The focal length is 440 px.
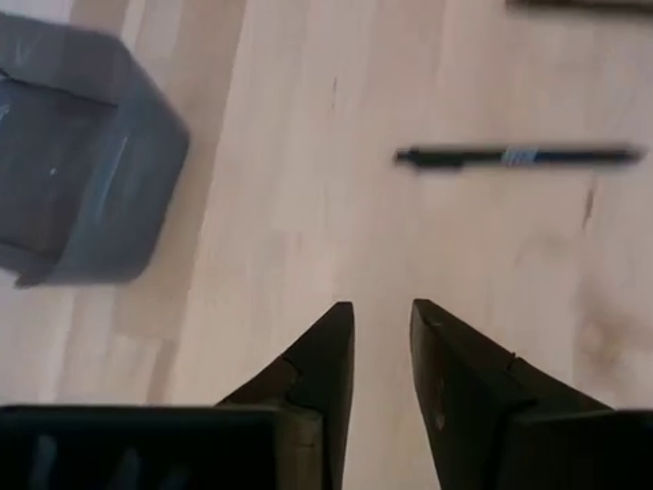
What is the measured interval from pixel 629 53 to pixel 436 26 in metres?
0.122

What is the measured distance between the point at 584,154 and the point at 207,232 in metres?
0.242

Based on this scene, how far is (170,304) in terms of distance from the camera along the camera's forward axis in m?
0.291

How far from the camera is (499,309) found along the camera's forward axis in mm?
257

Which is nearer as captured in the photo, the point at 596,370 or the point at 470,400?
the point at 470,400

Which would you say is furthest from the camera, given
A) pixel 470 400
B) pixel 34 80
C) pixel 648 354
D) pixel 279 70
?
pixel 34 80

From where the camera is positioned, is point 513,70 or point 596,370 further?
point 513,70

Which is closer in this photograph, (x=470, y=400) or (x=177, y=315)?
(x=470, y=400)

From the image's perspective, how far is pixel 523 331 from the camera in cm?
25.3

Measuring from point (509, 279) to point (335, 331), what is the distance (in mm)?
203

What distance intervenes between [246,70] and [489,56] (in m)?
0.165

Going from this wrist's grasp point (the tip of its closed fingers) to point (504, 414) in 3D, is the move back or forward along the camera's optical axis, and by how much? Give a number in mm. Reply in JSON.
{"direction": "back", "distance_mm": 50}

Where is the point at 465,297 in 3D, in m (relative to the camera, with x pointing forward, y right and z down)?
(0.262, 0.084, 0.031)

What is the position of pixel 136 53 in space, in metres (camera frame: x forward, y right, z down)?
(0.331, -0.142, -0.143)

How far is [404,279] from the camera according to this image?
270 millimetres

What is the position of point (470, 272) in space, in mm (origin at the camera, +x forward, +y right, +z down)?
(264, 87, 17)

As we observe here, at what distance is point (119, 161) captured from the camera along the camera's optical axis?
23.4 cm

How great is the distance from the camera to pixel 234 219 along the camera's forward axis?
0.967ft

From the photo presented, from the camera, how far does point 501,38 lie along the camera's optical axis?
0.286 m

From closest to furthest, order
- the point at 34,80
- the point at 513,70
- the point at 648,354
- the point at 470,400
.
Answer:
the point at 470,400
the point at 648,354
the point at 513,70
the point at 34,80

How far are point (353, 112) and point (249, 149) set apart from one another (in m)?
0.074

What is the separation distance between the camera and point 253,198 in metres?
0.295

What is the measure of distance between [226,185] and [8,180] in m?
0.169

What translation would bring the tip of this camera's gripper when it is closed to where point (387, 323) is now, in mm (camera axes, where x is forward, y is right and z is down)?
(158, 24, 27)

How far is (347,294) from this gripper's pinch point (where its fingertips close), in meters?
0.165

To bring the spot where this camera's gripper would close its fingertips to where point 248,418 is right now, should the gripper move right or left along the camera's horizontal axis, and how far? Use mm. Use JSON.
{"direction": "left", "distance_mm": 19}

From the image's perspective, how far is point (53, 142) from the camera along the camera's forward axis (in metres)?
0.327
